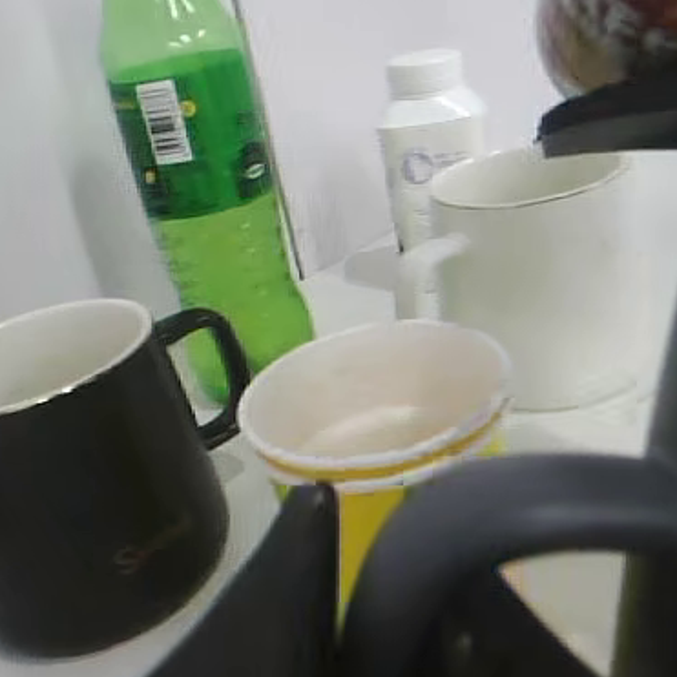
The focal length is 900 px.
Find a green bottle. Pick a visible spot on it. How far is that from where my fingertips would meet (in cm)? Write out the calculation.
Where the fingertips would meet: pixel (363, 544), depth ≈ 12.0 cm
Green bottle: pixel (190, 157), depth ≈ 37.3 cm
Ahead = object depth - fingertip depth = 37.3 - 12.0 = 25.3 cm
Right of the fingertips ≈ -6.7 cm
Down from the fingertips ≈ -9.4 cm
Straight-line distance = √(ahead² + right² + down²) = √(25.3² + (-6.7)² + (-9.4)²) = 27.8 cm
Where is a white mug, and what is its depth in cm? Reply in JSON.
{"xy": [537, 267], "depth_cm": 34.1}
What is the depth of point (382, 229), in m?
0.61
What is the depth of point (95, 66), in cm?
45.1
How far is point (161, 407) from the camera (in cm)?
28.5
